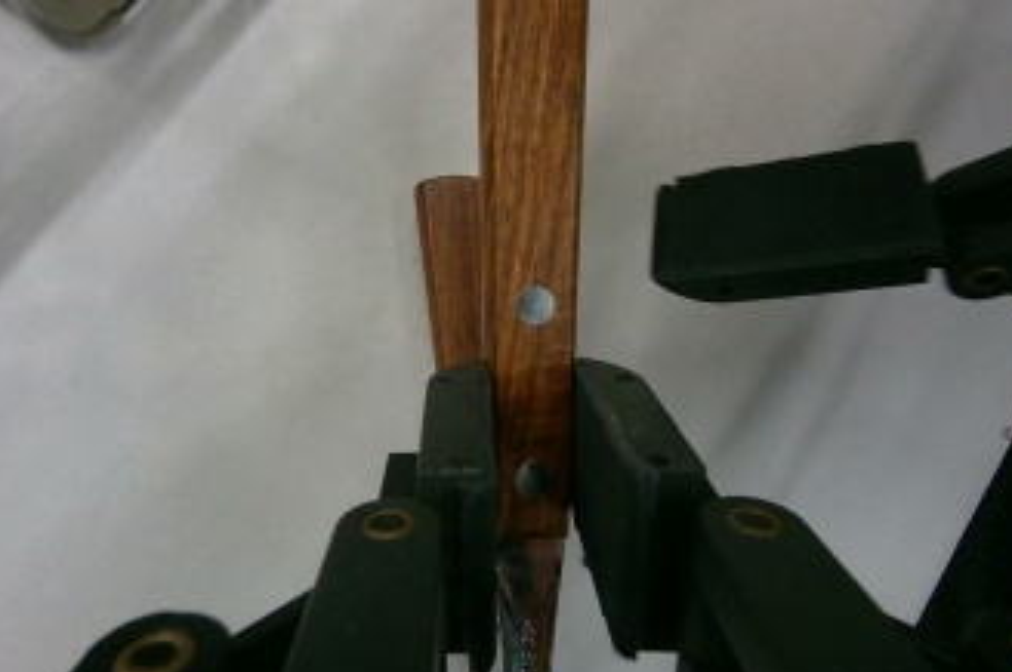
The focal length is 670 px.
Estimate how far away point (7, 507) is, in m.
0.140
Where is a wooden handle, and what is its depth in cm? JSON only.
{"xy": [522, 352], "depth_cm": 8.7}
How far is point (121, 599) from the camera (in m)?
0.139
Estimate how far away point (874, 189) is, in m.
0.103
